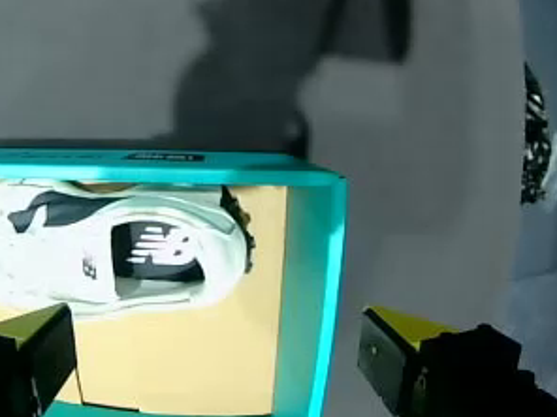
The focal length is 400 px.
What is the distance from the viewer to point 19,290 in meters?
0.256

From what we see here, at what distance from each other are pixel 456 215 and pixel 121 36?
38.0 cm

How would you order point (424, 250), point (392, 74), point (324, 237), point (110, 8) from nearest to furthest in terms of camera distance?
point (324, 237) → point (110, 8) → point (392, 74) → point (424, 250)

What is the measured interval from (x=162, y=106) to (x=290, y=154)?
0.403 feet

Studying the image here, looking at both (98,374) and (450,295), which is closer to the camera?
(98,374)

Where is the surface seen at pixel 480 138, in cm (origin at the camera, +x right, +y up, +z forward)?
(22.1, 7.0, 38.8)

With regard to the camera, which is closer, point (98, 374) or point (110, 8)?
point (110, 8)

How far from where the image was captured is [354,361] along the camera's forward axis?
41.5cm

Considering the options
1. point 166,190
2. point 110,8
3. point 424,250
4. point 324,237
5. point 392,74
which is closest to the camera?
point 324,237

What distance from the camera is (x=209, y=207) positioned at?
274mm

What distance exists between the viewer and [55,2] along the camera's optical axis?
294 millimetres

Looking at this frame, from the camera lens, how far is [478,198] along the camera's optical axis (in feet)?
1.319

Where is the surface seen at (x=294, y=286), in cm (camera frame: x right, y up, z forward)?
(1.4, -6.5, 32.9)

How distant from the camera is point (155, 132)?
335 mm

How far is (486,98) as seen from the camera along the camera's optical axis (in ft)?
1.250

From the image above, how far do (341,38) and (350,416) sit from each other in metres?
0.421

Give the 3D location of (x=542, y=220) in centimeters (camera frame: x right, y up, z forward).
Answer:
(103.9, -7.5, 131.1)

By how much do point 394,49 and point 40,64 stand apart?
1.114 ft

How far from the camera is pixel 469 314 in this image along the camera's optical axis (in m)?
0.432

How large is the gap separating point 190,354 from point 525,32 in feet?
4.883

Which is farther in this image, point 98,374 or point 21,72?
point 98,374

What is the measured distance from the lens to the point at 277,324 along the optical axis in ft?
1.271
